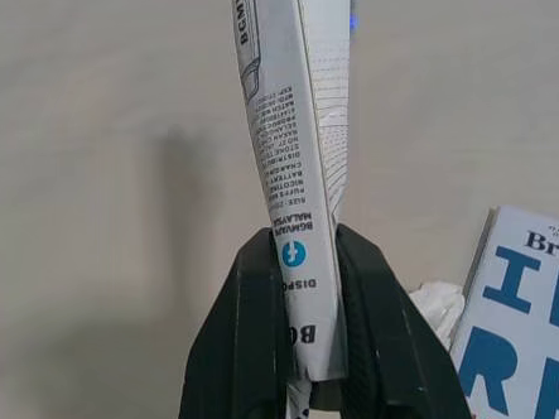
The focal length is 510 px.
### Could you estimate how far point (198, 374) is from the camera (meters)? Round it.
0.07 meters.

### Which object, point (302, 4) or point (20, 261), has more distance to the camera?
Point (20, 261).

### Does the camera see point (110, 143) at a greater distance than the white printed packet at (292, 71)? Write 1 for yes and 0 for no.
1

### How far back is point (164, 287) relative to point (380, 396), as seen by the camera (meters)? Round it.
0.21 meters.

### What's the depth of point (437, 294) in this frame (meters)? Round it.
0.28 meters.

